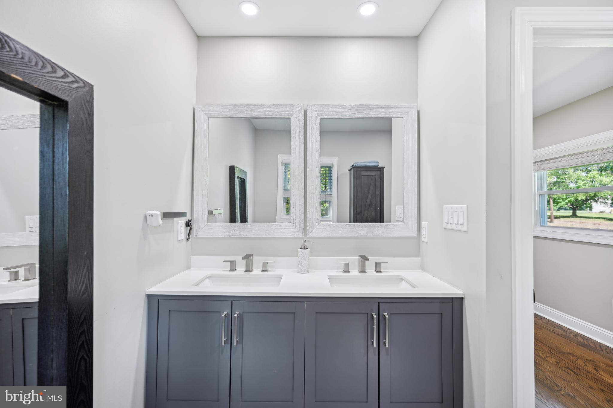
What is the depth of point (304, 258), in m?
1.677
